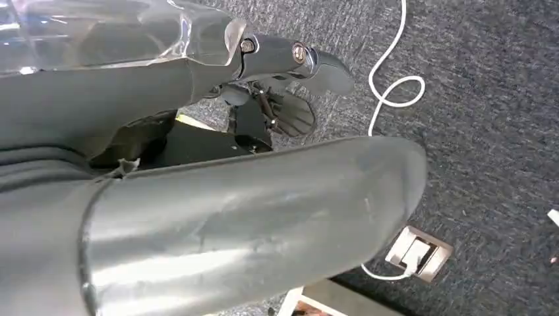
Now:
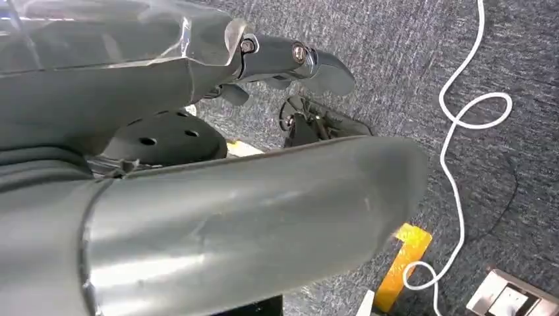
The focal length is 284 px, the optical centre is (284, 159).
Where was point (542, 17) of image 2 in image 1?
[448, 14]
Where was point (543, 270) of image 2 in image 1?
[441, 223]
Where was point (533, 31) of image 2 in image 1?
[442, 25]
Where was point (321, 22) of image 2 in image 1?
[266, 0]
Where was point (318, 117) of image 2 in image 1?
[261, 92]
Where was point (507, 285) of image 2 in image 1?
[416, 238]
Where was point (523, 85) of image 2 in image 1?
[433, 71]
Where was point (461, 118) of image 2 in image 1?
[386, 97]
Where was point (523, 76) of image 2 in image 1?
[433, 63]
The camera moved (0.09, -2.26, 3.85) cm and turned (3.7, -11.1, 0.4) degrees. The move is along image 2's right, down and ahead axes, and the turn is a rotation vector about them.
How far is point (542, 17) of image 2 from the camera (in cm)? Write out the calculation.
Match in image 1: (448, 14)
Lens distortion: small
Corrected for the turn = (448, 14) rotated by (-3.7, 11.1, -0.4) degrees = (523, 16)
Disparity in x = 523 - 542 = -19 px
Pixels from centre = 523 - 284 = 239 px
Depth = (focal length * move right - pixels from centre * move ahead) / disparity = (284 * 0.09 - 239 * 3.85) / (-19) = (25.56 - 920.15) / (-19) = -894.59 / (-19) = 47.1 cm
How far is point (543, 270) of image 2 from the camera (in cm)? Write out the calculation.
Match in image 1: (441, 223)
Lens distortion: small
Corrected for the turn = (441, 223) rotated by (-3.7, 11.1, -0.4) degrees = (527, 252)
Disparity in y = 252 - 270 = -18 px
Pixels from centre = 252 - 159 = 93 px
Depth = (focal length * move down - pixels from centre * move ahead) / disparity = (284 * (-2.26) - 93 * 3.85) / (-18) = (-641.84 - 358.05) / (-18) = -999.89 / (-18) = 55.5 cm
